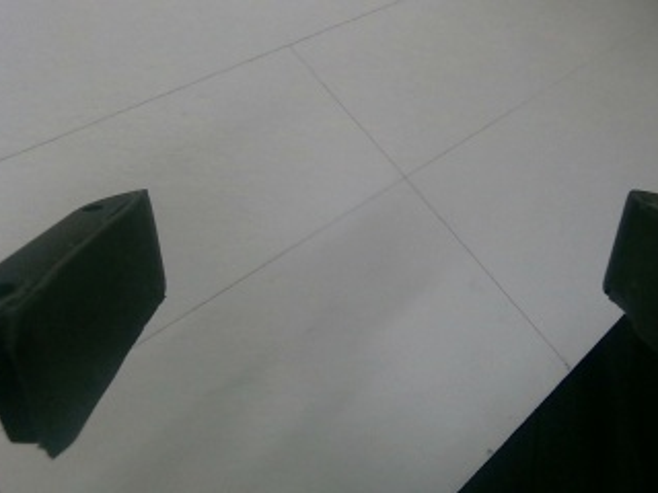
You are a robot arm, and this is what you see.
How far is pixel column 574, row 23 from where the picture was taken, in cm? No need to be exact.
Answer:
Looks like 27 cm.
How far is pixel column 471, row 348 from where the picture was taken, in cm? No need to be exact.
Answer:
Looks like 17 cm.
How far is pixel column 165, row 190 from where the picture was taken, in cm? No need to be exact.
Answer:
Looks like 18 cm.
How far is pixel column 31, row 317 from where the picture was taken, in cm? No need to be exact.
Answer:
Looks like 6 cm.
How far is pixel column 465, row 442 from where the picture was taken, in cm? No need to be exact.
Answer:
Looks like 16 cm.
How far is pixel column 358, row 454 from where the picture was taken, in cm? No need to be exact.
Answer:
Looks like 15 cm.
